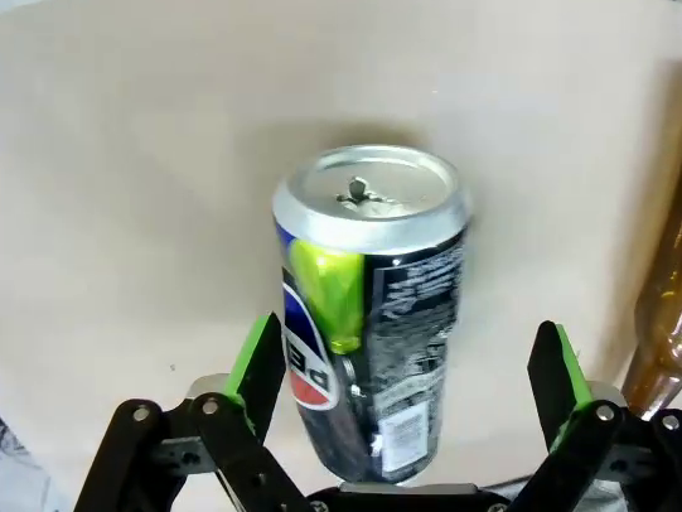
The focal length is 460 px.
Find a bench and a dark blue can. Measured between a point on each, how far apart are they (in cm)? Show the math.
Bench: pixel (126, 139), depth ≈ 12.4 cm
Dark blue can: pixel (377, 291), depth ≈ 10.7 cm
Gap across the image ≈ 8.7 cm
Depth gap = 12.4 - 10.7 = 1.7 cm
Distance = √(gap across the image² + depth gap²) = √(8.7² + 1.7²) = 8.9 cm
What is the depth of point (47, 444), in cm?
19.6
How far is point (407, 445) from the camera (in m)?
0.138
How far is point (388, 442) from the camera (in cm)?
13.3
